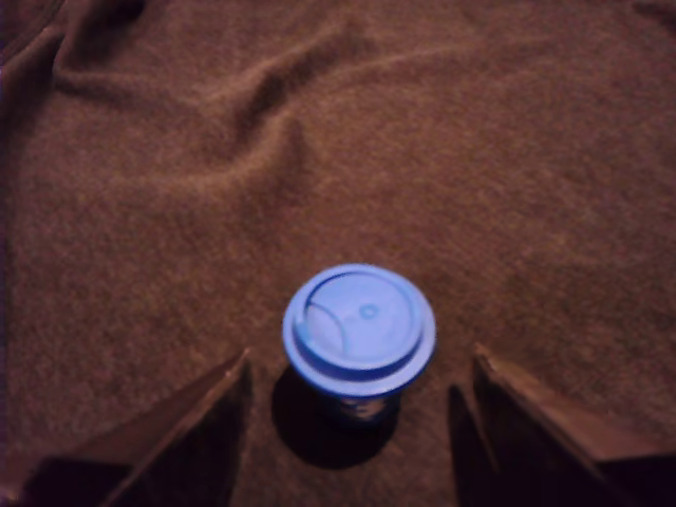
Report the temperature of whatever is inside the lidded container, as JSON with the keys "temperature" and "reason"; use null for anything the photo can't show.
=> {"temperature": null, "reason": "The photo can't show temperature, and the lid hides the inside."}
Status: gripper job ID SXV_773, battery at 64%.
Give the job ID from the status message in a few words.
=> The job ID is SXV_773.
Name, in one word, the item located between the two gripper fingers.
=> Cup
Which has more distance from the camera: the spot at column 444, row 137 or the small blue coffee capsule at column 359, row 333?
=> spot at column 444, row 137
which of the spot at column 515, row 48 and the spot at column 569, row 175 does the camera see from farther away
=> spot at column 515, row 48
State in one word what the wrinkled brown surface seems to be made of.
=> Fabric
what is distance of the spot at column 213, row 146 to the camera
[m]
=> 0.214
